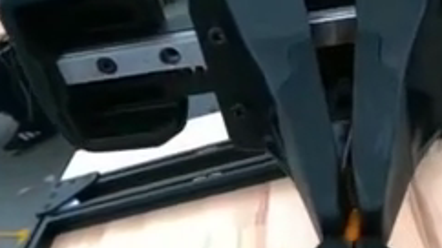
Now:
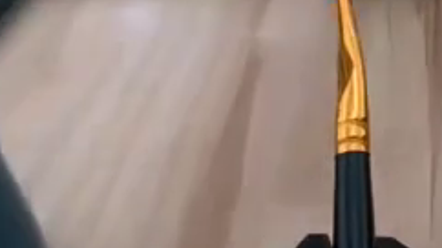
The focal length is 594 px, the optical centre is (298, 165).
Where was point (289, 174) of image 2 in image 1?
out of view
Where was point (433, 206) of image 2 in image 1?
out of view
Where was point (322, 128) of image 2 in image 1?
out of view
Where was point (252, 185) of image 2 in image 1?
out of view
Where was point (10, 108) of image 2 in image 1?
out of view
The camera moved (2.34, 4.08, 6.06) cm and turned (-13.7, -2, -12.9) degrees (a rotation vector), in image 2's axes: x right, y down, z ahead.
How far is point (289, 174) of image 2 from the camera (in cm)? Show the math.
In image 1: out of view, so can't triangulate
Depth by eye: about 36.5 cm
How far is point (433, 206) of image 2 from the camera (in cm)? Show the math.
In image 1: out of view, so can't triangulate
Depth by eye: about 33.1 cm
